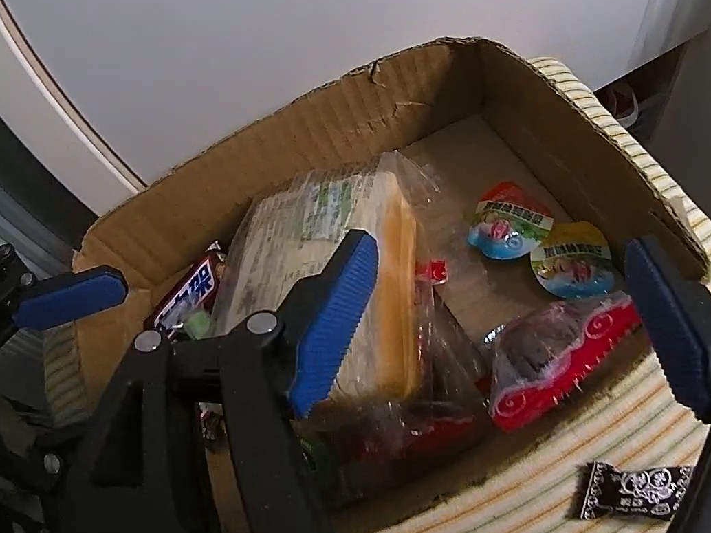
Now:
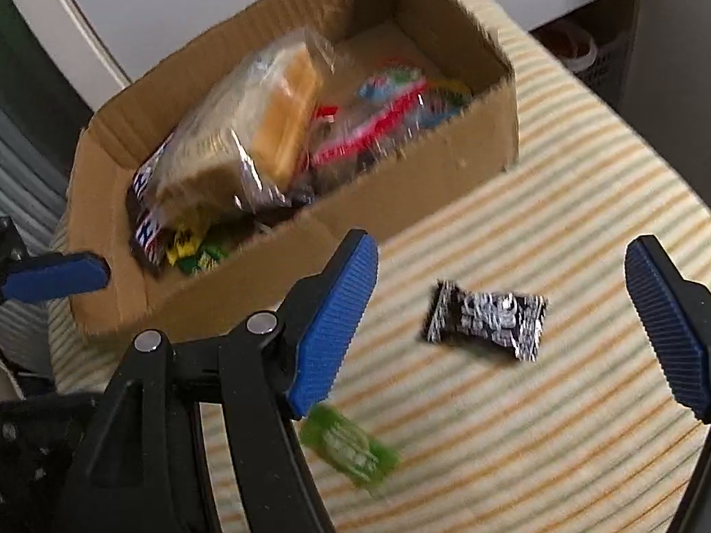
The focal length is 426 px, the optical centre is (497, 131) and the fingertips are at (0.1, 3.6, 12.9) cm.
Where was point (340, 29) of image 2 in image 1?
[414, 127]
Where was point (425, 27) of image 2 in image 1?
[523, 127]
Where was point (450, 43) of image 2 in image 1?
[570, 160]
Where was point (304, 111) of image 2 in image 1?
[410, 284]
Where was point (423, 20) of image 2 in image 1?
[524, 120]
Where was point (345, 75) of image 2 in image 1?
[438, 204]
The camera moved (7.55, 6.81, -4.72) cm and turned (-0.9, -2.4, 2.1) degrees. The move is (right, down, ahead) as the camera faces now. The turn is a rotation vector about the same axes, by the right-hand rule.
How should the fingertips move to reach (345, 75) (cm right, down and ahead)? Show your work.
Same point in image 1: (438, 204)
Lens distortion: small
Without the rotation = (438, 204) rotated by (0.9, 2.4, -2.1) degrees = (459, 199)
Parallax in y = 199 - 75 = 124 px
Pixels from centre = 199 - 131 = 68 px
Depth = (focal length * move down - pixels from centre * move ahead) / parallax = (426 * 6.81 - 68 * (-4.72)) / 124 = (2901.06 - (-320.96)) / 124 = 3222.02 / 124 = 26.0 cm
Right of the camera ~ -9.8 cm
Down from the camera ~ -3.5 cm
Offset = (right, down, depth) - fingertips = (-9.8, -3.5, 26.0) - (0.1, 3.6, 12.9) = (-9.9, -7.1, 13.1) cm
Is that point where the fingertips would close? no
